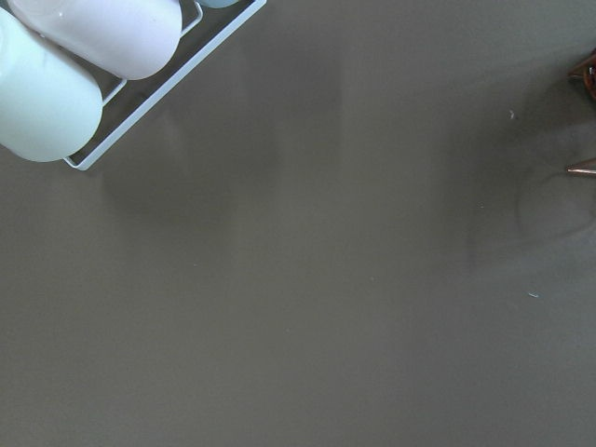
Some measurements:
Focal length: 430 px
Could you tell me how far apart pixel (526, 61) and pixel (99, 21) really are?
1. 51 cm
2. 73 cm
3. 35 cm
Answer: 3
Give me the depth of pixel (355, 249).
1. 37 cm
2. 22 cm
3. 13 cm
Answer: 1
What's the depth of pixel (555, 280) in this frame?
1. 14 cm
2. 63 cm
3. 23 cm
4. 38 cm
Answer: 4
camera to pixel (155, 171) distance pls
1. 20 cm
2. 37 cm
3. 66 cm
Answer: 2
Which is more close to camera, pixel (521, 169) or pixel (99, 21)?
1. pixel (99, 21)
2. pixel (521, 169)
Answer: 1
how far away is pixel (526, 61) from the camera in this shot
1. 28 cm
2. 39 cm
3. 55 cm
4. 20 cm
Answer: 2
